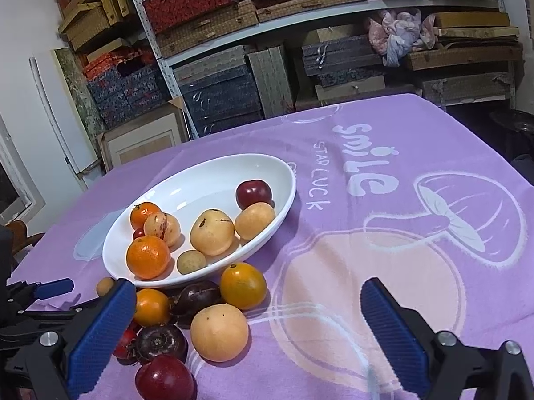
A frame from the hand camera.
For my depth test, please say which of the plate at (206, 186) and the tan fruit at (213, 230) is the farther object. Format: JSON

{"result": "plate"}

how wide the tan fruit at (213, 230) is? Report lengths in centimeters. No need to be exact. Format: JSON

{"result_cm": 4}

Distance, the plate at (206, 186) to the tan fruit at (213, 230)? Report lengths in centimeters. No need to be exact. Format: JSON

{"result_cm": 17}

